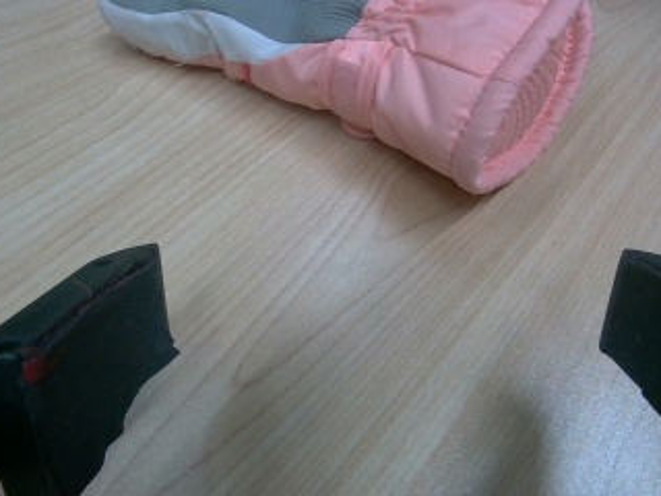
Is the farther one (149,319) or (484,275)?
(484,275)

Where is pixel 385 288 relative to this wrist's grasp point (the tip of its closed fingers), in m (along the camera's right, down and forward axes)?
(0.003, 0.004, 0.016)

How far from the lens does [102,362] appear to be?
0.070 meters

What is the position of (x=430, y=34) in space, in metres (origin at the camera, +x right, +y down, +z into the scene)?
(0.030, -0.063, 0.131)

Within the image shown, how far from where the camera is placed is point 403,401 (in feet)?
0.363

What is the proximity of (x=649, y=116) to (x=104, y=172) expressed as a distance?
20.3 cm

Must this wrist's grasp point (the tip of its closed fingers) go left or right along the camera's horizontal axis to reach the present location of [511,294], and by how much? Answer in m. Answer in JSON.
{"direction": "right", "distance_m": 0.039}

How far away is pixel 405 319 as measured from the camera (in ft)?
0.404

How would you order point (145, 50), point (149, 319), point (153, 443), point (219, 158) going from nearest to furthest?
point (149, 319)
point (153, 443)
point (219, 158)
point (145, 50)

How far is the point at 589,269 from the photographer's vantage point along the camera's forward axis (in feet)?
0.424

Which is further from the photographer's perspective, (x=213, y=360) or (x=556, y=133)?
(x=556, y=133)

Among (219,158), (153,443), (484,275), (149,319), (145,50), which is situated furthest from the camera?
(145,50)

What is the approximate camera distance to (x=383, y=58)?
138mm

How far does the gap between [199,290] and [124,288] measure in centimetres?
5.7

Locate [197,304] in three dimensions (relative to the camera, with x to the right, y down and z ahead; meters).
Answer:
(-0.038, 0.016, 0.129)

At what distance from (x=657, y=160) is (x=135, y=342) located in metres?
0.173

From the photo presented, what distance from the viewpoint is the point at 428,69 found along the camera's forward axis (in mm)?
130

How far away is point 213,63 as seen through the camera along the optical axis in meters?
0.184

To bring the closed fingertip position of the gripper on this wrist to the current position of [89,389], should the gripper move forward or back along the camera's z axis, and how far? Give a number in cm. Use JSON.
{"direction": "back", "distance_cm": 4.5}

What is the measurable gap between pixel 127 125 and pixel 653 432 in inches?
7.62

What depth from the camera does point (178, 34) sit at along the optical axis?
18.1cm

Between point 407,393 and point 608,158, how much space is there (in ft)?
0.368

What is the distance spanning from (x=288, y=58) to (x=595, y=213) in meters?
0.116

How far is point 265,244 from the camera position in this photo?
140mm

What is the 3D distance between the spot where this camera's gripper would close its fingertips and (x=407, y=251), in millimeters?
26

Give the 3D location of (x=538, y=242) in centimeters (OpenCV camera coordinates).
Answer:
(6.4, -0.2, 13.5)

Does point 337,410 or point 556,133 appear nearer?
point 337,410
